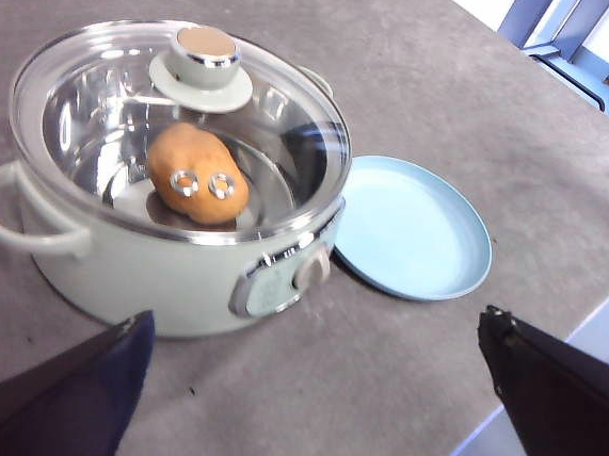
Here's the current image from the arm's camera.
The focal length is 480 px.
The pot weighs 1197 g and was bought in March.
<question>Depth of the potato at (196, 173) from the viewer, in centimeters? Format: JSON</question>
<answer>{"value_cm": 37.2}</answer>
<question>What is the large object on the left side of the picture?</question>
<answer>It is a pale cooking pot with a clear lid.</answer>
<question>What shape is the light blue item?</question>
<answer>Round and flat</answer>
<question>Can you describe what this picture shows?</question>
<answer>A pale pot with a see-through lid holds an orange-brown lump with two shiny rings on it, next to a light blue plate on a grey surface, with dark gripper fingers at the lower edges.</answer>
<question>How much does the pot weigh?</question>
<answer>1197 g</answer>
